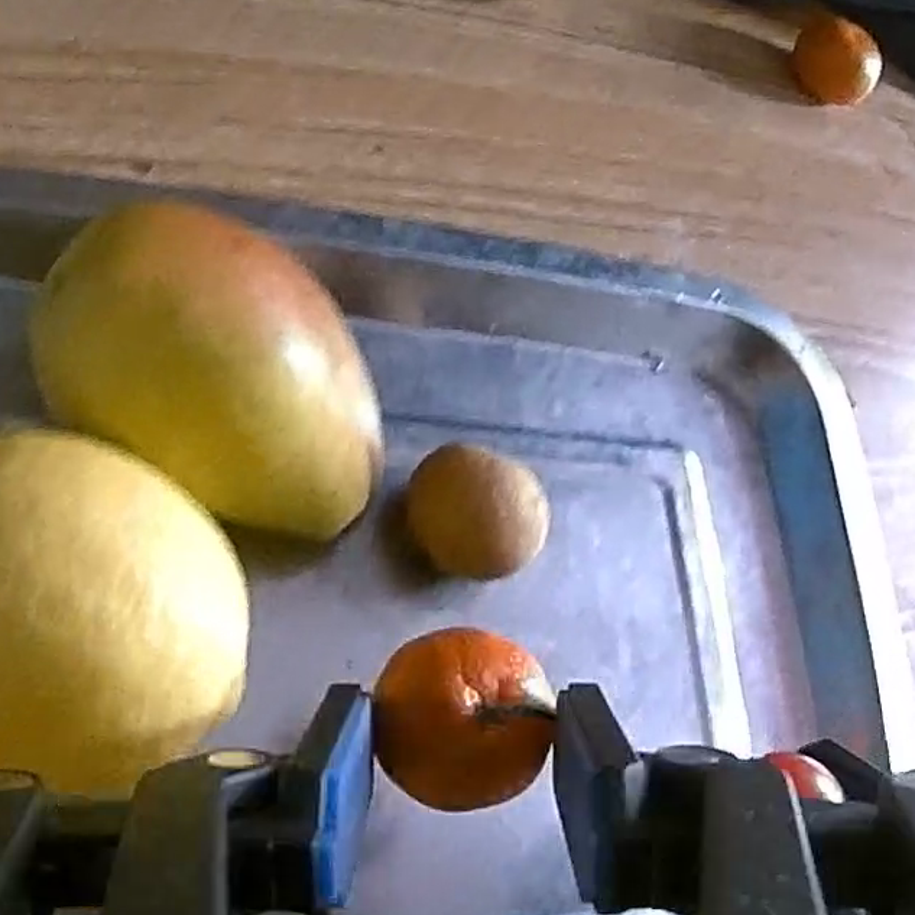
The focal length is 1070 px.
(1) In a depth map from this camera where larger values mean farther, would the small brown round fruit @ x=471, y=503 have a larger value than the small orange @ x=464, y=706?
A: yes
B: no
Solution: A
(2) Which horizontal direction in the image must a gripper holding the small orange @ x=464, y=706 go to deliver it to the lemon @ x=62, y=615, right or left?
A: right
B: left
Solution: B
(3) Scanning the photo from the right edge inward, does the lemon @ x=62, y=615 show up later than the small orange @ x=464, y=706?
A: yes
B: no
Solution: A
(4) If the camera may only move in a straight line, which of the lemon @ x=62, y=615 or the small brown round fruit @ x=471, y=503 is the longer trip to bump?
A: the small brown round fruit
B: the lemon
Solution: A
